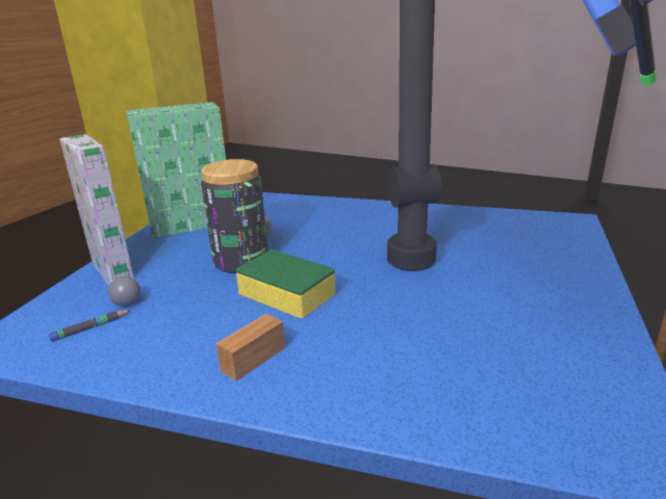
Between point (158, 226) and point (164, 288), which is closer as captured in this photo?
point (164, 288)

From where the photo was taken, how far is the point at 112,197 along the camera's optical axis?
0.690 metres

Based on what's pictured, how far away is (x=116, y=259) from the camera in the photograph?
721 millimetres

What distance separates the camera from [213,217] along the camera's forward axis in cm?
71.2

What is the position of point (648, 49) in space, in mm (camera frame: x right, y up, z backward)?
(194, 123, -315)

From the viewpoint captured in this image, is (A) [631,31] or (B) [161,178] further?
(B) [161,178]

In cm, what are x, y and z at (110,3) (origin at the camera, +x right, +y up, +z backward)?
(-82.4, 91.2, -190.4)

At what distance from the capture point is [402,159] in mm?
689

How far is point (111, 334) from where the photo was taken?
0.620 m

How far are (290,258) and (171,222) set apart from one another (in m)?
0.287

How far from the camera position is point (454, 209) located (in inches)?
37.31

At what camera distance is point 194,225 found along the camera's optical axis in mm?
894

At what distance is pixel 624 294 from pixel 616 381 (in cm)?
18.7

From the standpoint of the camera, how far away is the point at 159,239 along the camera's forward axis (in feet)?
2.854

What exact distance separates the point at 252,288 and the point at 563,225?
540 millimetres

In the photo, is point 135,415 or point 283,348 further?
point 283,348

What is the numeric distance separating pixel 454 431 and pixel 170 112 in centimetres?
63.0
